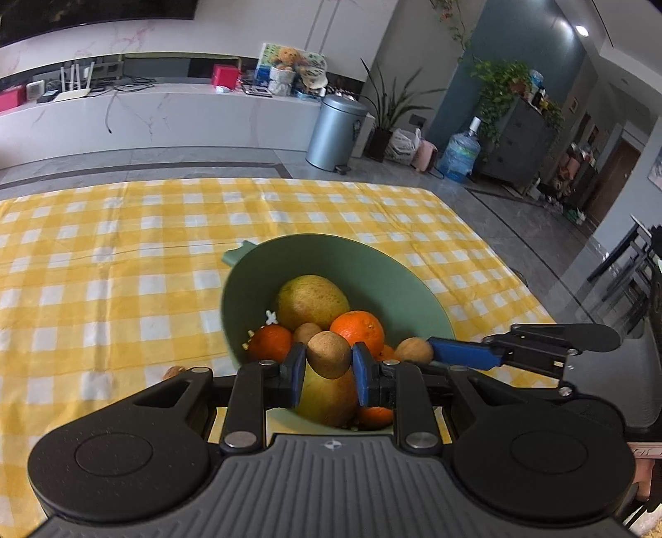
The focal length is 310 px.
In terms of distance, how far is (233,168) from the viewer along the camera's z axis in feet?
4.474

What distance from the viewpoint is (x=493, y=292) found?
482 mm

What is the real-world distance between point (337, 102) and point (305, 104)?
0.213 m

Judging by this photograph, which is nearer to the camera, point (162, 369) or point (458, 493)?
point (458, 493)

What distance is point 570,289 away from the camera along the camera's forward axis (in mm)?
1749

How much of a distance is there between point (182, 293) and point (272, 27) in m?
1.758

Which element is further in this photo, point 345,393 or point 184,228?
point 184,228

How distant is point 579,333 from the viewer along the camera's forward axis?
0.157 metres

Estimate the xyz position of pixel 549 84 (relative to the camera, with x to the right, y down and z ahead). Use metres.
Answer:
(2.410, -2.139, 2.265)

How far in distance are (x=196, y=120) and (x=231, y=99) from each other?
0.205m

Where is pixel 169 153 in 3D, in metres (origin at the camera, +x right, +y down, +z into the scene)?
(-0.819, -0.623, 1.309)

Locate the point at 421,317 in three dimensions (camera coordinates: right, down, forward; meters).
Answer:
(0.087, 0.040, 0.290)

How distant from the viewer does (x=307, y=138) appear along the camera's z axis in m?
1.691

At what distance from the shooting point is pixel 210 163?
4.405 feet

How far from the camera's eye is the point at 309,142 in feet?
5.634

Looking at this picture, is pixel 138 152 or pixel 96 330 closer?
pixel 96 330

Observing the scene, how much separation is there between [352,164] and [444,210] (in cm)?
127.4

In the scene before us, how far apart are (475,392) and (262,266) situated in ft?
0.709

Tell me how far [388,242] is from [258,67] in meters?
1.590

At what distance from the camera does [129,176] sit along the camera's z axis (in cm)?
108.7

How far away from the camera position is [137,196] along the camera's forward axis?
0.377 m

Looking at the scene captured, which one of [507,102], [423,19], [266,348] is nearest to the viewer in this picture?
[266,348]

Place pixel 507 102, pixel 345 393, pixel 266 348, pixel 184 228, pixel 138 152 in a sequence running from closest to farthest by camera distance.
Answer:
pixel 345 393
pixel 266 348
pixel 184 228
pixel 138 152
pixel 507 102
